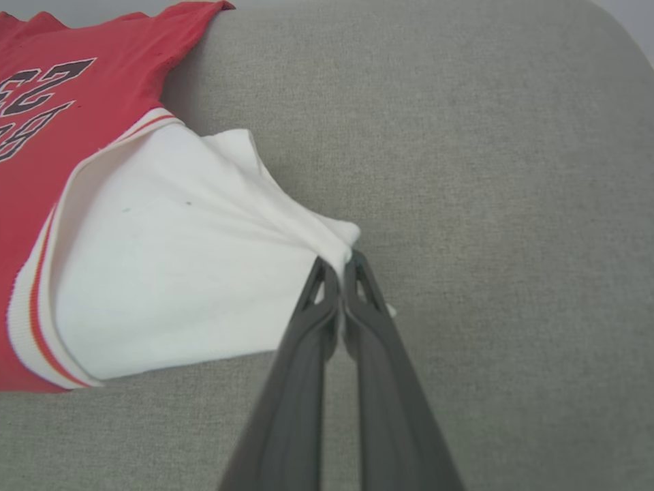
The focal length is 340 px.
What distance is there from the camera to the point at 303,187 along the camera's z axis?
207 millimetres

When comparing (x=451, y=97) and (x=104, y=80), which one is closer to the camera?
(x=451, y=97)

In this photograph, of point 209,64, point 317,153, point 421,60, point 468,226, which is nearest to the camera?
point 468,226

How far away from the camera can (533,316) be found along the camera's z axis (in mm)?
169

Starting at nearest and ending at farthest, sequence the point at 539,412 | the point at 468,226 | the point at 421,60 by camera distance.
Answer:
the point at 539,412, the point at 468,226, the point at 421,60

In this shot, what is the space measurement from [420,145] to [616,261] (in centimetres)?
12.9

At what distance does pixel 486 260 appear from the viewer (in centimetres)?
18.1

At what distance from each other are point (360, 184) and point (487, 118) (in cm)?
9.8

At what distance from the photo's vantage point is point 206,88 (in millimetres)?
253

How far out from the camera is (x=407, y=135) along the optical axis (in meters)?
0.215

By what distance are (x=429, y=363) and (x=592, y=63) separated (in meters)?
0.252

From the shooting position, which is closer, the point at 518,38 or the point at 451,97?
the point at 451,97

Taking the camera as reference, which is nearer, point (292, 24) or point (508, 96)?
point (508, 96)

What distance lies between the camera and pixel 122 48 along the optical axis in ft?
0.896

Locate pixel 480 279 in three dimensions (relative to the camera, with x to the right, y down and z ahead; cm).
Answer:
(8.3, 1.8, 17.7)

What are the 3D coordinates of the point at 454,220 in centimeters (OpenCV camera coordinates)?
(7.3, -1.4, 19.0)

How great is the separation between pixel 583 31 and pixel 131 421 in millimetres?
406

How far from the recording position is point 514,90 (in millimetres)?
224

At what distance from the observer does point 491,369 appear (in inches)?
6.42

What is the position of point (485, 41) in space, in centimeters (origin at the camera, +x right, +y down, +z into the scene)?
(12.1, -15.6, 24.7)

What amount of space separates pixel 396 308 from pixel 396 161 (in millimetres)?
91

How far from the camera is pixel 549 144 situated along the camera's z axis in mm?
205
